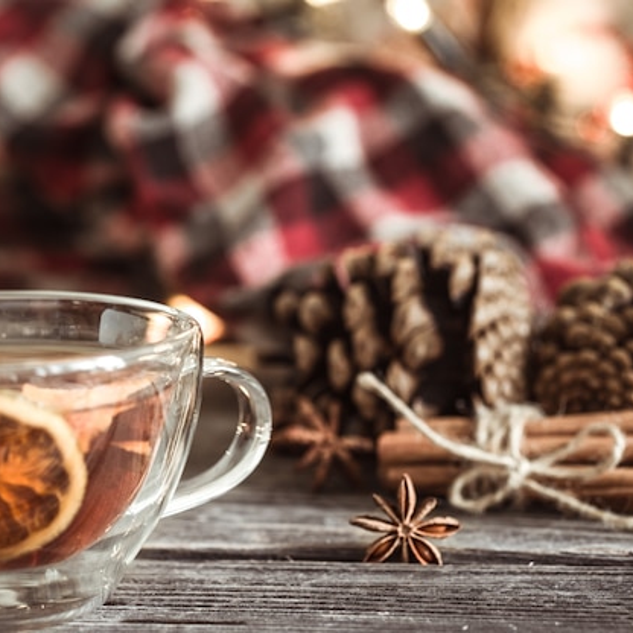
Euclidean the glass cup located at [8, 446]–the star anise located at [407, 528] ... 12.8 centimeters
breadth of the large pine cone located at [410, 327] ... 7.8 centimeters
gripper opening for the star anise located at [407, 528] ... 3.0 centimeters
